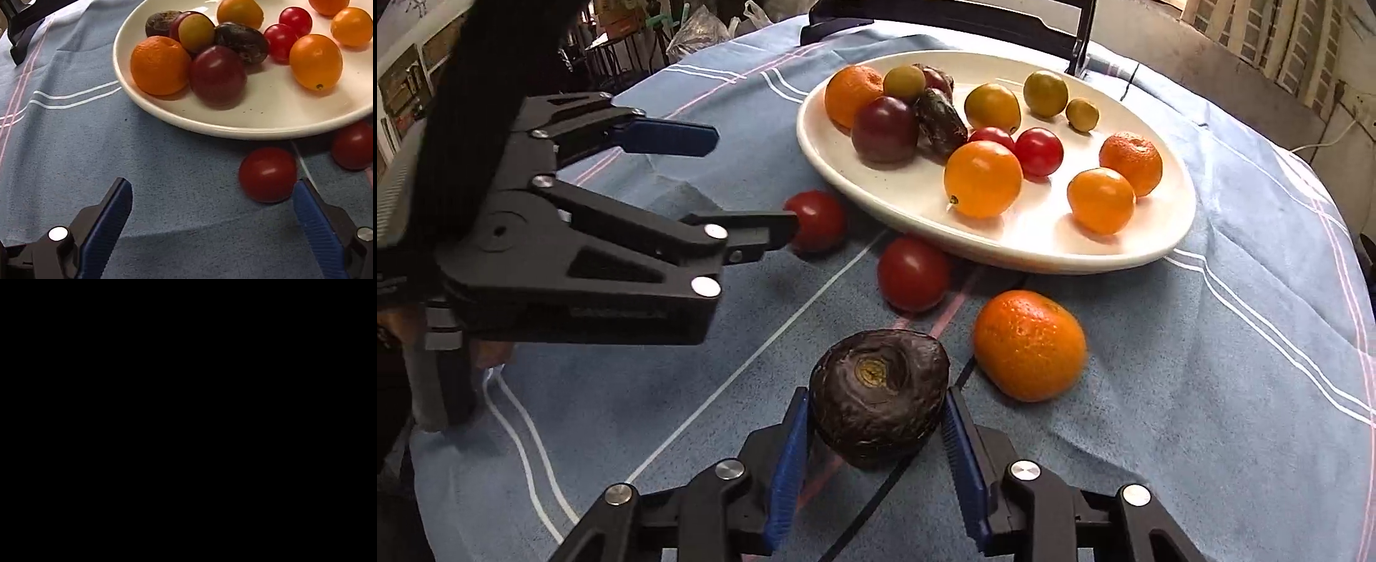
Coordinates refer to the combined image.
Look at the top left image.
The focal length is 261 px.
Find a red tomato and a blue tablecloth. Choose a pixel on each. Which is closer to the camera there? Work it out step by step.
Red tomato: pixel (267, 174), depth ≈ 12.8 cm
Blue tablecloth: pixel (46, 133), depth ≈ 19.9 cm
Compare the depths: 12.8 < 19.9
Closer to the camera: red tomato
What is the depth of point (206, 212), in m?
0.141
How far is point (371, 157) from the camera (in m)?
0.129
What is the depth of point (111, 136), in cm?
18.7
